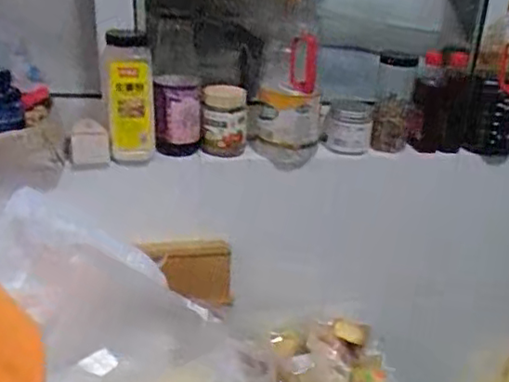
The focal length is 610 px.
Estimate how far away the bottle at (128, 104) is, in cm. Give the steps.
Edge pixels: (124, 29), (132, 163)
True size ≈ 20.9 cm
Size in the image = √((132 − 124)² + (163 − 29)²) = 134 px
Depth = focal length × true size ÷ size in the image = 610 × 20.9 ÷ 134 = 95.1 cm
